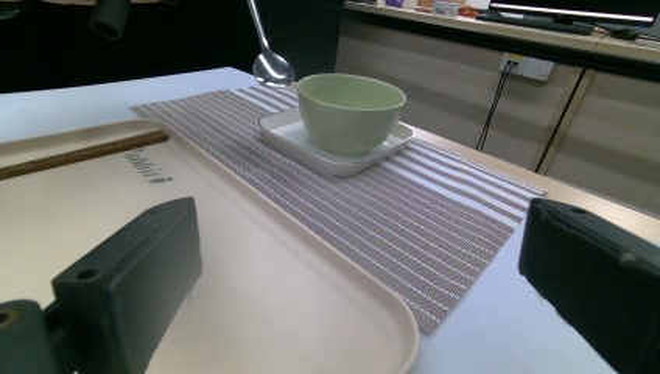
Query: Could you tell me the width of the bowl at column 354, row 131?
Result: Approx. 0.101 m
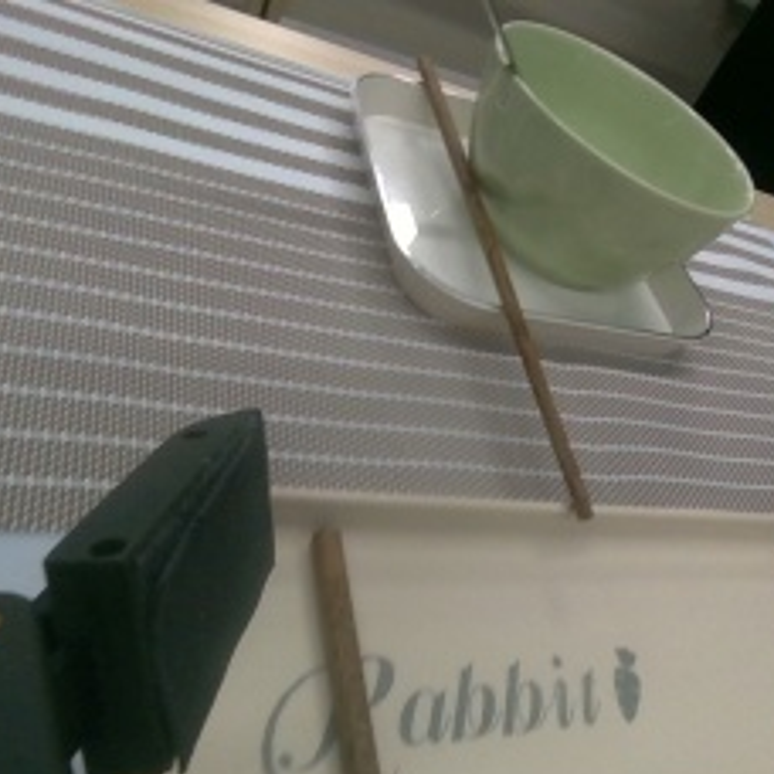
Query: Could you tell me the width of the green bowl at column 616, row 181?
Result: Approx. 0.101 m
